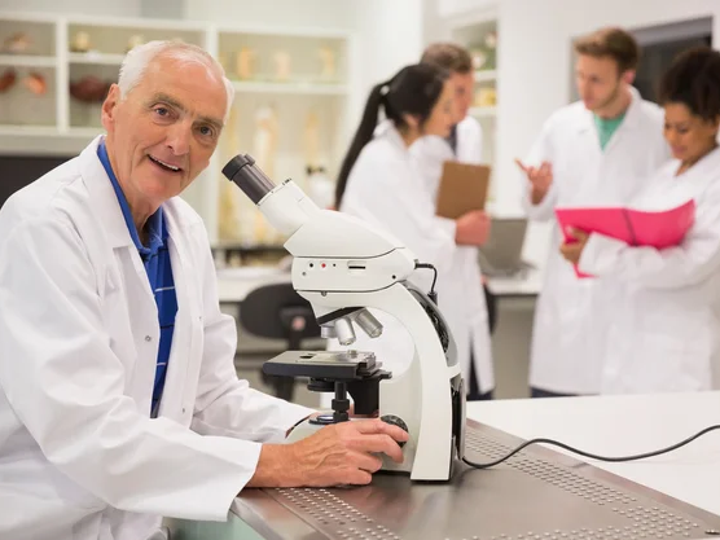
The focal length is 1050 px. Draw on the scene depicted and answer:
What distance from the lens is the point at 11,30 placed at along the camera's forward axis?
625 cm

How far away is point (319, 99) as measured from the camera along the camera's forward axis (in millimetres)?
7117

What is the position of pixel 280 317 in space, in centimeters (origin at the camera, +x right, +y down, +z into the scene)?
(-30, 18, 399)

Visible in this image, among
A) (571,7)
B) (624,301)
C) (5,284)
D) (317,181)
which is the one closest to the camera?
(5,284)

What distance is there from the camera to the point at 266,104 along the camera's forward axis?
6.92m

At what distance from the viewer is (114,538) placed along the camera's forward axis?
1.53m

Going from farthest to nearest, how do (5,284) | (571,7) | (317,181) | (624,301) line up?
1. (317,181)
2. (571,7)
3. (624,301)
4. (5,284)

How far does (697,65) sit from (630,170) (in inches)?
22.8

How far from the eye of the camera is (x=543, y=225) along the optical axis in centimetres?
546

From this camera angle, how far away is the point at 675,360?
3078mm

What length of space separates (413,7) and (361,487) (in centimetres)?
517

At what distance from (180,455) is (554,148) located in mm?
2674

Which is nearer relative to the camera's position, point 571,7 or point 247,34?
point 571,7

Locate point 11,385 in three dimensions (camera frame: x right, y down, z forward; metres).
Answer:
(-0.46, 0.15, 1.39)

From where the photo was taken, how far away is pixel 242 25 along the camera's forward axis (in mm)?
6759

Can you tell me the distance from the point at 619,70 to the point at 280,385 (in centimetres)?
173

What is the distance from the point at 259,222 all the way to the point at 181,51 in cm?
504

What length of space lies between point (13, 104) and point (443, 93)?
3.88 m

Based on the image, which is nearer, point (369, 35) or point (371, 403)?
point (371, 403)

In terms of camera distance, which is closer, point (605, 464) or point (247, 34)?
point (605, 464)

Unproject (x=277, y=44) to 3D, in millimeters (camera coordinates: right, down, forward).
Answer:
(-545, -1493, 6932)

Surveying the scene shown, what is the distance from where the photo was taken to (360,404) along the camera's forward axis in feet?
5.06

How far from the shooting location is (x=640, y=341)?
318cm
